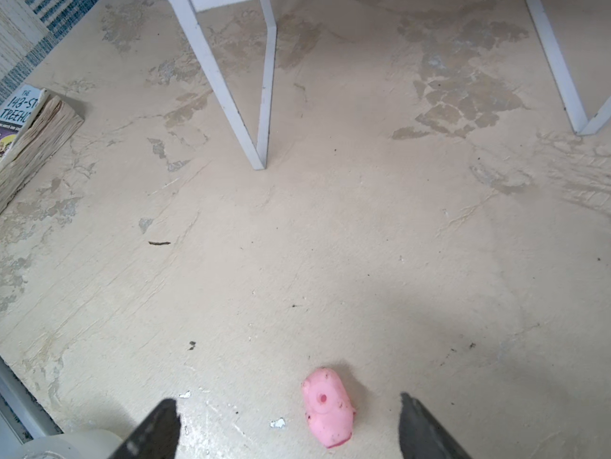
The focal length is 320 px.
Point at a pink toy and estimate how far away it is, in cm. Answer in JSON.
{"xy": [327, 402], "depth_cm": 21.2}
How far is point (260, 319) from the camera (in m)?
0.271
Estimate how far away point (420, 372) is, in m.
0.230
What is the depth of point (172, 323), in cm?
28.8
